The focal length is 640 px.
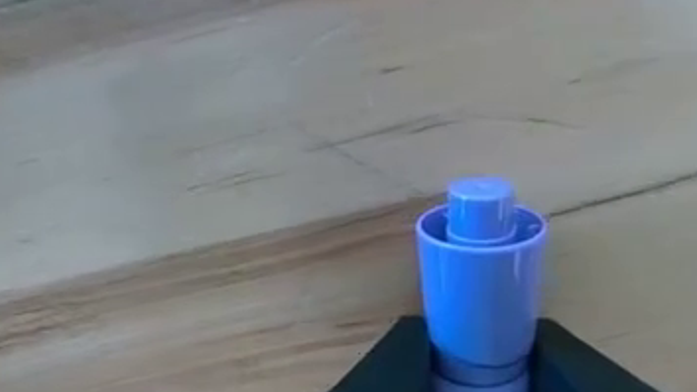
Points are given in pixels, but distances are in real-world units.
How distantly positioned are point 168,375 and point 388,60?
0.066 m

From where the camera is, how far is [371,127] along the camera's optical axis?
9.3 centimetres

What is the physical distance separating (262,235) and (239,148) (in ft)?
0.046

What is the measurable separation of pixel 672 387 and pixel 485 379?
41mm

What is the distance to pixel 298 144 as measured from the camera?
0.095 meters

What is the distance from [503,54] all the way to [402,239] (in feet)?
0.103

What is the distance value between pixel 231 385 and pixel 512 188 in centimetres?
6.0

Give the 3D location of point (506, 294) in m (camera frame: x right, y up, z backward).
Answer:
(0.021, -0.013, -0.084)

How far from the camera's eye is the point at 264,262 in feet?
0.338

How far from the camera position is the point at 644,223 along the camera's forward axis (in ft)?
0.306

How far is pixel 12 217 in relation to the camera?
0.105m

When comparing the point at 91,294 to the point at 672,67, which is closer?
the point at 672,67

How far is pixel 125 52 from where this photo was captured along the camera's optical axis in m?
0.094

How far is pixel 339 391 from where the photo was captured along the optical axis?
0.075m

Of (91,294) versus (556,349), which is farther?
(91,294)

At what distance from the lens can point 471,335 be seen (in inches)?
3.38

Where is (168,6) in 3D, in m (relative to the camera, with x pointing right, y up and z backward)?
(-0.024, 0.025, -0.091)

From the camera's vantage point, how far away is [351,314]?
0.344 feet

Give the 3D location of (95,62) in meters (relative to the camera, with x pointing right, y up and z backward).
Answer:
(-0.035, 0.018, -0.095)

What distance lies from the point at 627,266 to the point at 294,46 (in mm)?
60
